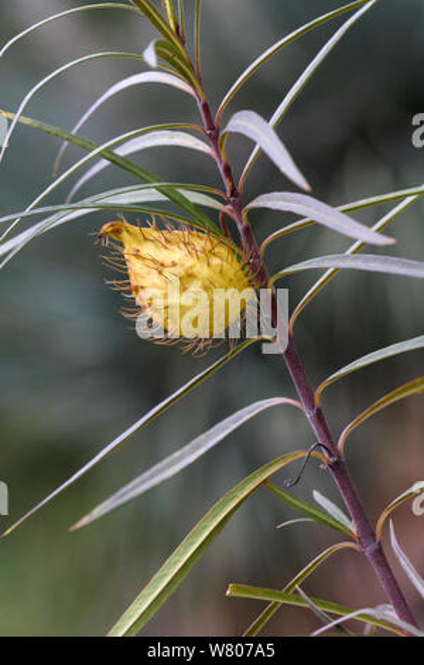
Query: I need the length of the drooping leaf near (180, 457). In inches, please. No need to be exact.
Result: 3
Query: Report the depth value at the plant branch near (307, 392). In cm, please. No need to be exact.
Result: 33
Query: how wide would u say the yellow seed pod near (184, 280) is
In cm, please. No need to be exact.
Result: 4
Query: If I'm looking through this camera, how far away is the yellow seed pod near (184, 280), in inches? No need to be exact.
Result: 12
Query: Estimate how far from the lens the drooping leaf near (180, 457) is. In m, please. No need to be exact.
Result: 0.31
